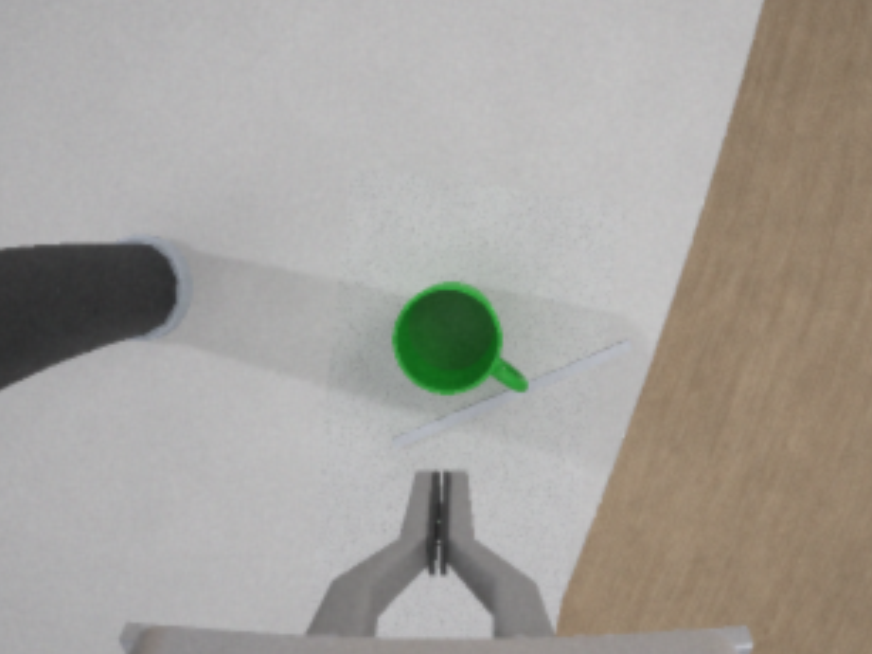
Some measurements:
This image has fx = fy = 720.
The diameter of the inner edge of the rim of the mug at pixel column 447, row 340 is 0.068 meters.
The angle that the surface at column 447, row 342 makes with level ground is 0 deg.
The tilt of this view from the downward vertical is 6 deg.
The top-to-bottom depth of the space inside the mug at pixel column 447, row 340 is 0.093 meters.
